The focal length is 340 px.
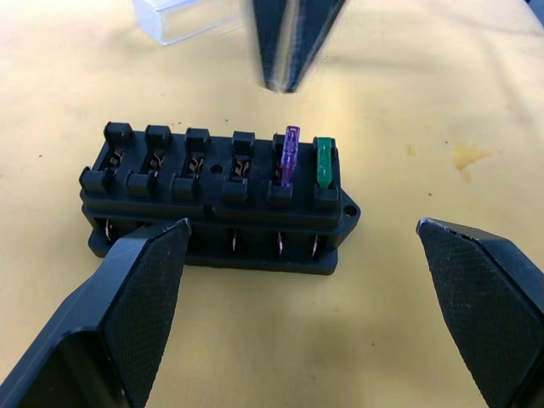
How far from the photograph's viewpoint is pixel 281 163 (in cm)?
11.8

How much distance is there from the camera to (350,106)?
190mm

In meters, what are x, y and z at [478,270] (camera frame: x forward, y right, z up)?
(0.073, 0.045, -0.015)

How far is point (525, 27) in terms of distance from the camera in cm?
25.5

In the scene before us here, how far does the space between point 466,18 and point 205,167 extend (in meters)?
0.261

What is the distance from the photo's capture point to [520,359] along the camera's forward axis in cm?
6.0

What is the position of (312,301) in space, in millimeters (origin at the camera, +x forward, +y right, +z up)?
(124, 15, -36)

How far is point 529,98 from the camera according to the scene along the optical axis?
20.1cm

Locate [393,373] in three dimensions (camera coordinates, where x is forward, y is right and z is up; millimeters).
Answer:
(106, 39, -54)

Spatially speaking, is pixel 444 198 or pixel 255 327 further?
pixel 444 198

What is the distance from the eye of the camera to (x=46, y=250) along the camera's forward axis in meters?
0.133

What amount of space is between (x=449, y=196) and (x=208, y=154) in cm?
11.0

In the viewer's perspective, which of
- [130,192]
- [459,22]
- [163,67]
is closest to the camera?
[130,192]

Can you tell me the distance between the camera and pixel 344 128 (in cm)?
17.9

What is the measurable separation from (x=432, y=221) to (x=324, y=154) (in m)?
0.044

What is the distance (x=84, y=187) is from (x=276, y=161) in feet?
0.224

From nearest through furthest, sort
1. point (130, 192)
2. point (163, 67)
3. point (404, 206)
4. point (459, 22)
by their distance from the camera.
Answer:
point (130, 192)
point (404, 206)
point (163, 67)
point (459, 22)

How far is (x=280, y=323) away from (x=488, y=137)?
151mm

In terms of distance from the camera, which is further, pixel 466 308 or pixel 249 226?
pixel 249 226

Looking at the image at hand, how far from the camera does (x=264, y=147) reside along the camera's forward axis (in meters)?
0.132

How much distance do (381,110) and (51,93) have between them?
0.616 ft

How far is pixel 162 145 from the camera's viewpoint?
5.10 inches

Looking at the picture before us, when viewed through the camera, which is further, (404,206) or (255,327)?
(404,206)
